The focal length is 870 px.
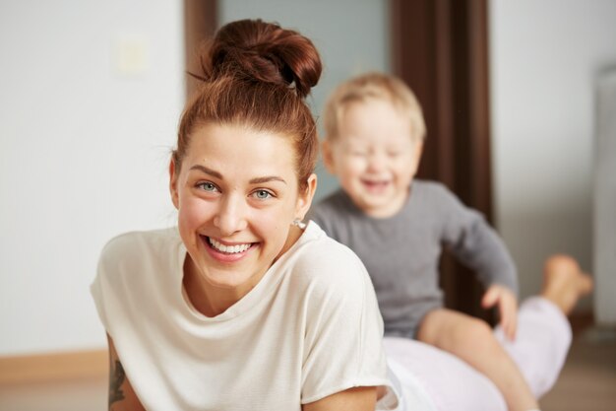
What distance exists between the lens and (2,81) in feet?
7.42

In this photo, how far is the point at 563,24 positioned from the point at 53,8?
1.56 meters

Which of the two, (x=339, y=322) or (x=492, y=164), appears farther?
(x=492, y=164)

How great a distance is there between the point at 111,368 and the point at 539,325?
3.16 ft

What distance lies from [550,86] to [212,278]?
199 centimetres

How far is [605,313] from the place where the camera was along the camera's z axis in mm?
2311

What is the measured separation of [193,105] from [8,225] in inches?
54.3

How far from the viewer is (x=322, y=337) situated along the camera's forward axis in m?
1.04

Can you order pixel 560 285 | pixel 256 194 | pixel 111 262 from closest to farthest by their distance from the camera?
pixel 256 194, pixel 111 262, pixel 560 285

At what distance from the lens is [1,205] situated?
226 centimetres

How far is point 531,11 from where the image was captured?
275 cm

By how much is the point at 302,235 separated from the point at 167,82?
1368 mm

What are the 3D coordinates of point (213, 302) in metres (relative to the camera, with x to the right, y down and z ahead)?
(-0.12, 0.13, 1.13)

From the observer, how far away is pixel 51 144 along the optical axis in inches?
90.3

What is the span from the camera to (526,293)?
109 inches

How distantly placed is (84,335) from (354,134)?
1029 millimetres

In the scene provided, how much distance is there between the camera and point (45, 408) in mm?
1860

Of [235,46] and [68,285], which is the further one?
[68,285]

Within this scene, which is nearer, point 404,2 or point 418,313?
point 418,313

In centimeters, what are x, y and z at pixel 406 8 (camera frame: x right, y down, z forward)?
(32, -64, 281)

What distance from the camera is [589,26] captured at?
276cm

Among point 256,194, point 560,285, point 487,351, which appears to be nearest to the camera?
point 256,194

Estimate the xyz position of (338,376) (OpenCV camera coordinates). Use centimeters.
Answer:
(4, 20, 102)
